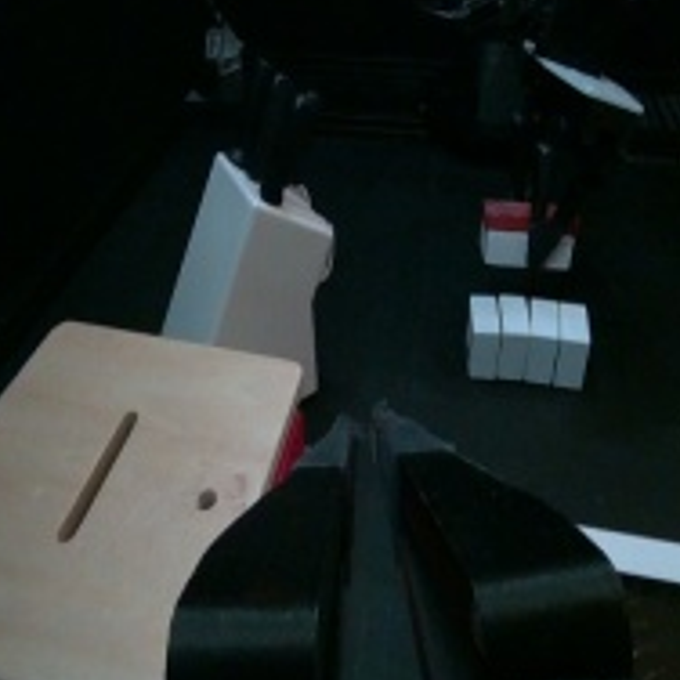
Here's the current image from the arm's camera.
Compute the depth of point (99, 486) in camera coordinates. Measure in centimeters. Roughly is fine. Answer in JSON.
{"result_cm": 26}
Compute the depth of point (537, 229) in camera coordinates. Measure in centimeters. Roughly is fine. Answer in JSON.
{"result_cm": 45}
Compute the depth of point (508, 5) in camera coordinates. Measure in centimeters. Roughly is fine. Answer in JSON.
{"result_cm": 40}
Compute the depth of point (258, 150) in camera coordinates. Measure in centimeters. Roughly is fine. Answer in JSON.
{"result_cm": 37}
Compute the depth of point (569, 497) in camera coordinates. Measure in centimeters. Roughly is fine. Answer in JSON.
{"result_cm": 38}
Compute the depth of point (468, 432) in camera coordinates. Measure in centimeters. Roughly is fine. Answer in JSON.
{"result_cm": 42}
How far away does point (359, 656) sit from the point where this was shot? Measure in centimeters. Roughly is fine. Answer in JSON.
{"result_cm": 30}
